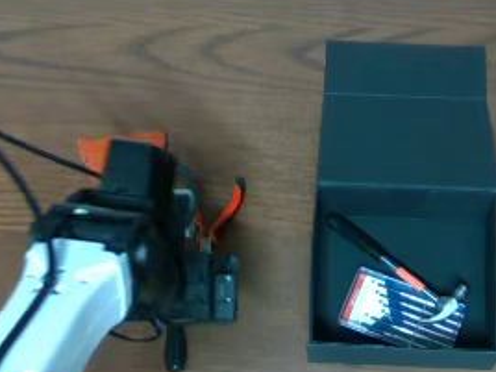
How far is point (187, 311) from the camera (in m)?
0.774
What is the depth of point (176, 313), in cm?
77.4
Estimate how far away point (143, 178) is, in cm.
67.1
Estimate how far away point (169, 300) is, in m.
0.750
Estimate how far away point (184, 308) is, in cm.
77.5
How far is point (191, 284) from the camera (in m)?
0.779
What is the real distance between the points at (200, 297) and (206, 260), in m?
0.035
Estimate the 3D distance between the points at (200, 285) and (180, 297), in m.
0.021
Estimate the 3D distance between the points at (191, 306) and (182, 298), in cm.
1.1
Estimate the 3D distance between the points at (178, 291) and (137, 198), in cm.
11.8
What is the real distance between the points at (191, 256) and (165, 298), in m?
0.060
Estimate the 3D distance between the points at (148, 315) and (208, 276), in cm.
6.4
